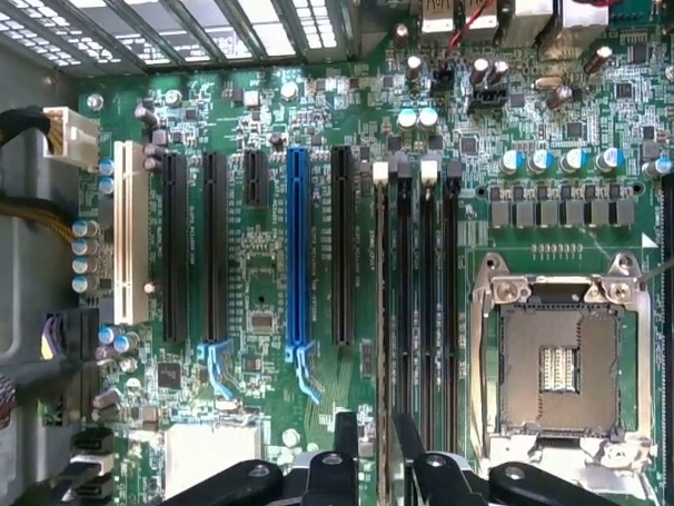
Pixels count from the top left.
Question: If you stretched a string from the motherboard at (261, 122) straight to the spot at (59, 315), how long would it be?
Answer: From the motherboard at (261, 122) to the spot at (59, 315) it is 5.1 inches.

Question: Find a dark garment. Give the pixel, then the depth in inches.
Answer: I'd need a view that shows the dark garment, and this one doesn't.

Question: How far does the camera sit from the spot at (208, 197)?
Answer: Looking through the camera, the spot at (208, 197) is about 8.1 inches away.

Question: Need depth of the spot at (437, 222) from the camera.
Answer: The spot at (437, 222) sits 7.8 inches from the camera.

